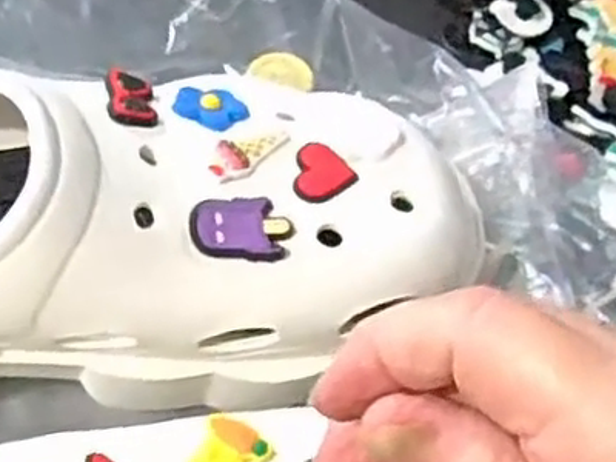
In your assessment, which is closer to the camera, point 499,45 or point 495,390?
point 495,390

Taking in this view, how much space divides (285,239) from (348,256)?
2.0cm

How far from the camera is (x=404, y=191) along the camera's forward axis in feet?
0.971

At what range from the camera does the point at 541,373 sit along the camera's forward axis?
17.8 centimetres

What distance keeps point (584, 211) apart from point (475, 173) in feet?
0.133

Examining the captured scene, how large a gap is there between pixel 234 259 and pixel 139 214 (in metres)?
0.030

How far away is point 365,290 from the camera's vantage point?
0.944 ft

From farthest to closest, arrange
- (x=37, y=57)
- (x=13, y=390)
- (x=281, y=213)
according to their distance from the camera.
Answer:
(x=37, y=57) → (x=13, y=390) → (x=281, y=213)

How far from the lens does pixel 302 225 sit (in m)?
0.283

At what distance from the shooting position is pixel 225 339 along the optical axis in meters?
0.286

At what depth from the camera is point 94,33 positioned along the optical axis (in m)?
0.368

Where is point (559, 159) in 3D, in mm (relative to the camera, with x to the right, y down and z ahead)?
(91, -26, 368)

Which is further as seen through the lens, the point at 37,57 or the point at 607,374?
the point at 37,57

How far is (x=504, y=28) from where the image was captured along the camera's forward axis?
44.8 centimetres

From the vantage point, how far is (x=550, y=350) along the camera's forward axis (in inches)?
7.08

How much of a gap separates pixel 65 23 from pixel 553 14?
0.219 metres

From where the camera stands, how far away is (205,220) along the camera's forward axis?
27.3 centimetres

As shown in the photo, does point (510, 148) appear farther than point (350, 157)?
Yes

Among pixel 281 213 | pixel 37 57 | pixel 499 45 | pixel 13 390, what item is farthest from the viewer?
pixel 499 45

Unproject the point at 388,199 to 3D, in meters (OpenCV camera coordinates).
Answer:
(0.024, -0.009, 0.293)

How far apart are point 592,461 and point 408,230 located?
129 millimetres

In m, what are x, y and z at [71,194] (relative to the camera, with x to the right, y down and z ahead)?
(-0.062, -0.010, 0.253)

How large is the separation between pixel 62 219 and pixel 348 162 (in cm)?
8.9
